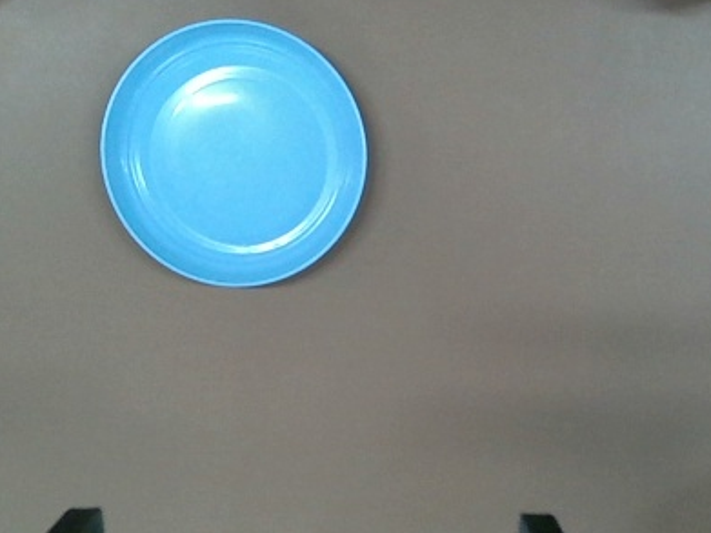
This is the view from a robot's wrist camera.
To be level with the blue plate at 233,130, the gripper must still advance 39.5 cm.
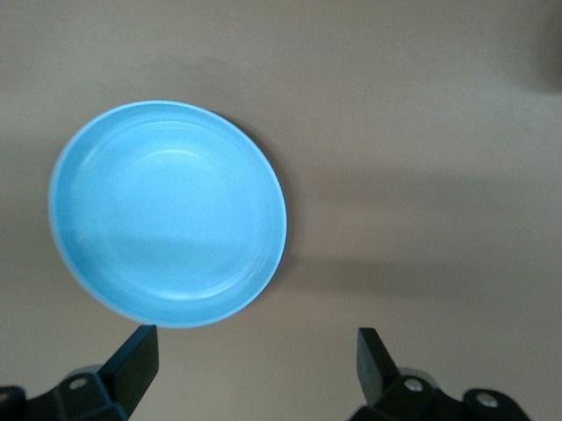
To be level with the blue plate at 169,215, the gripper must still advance 14.6 cm.
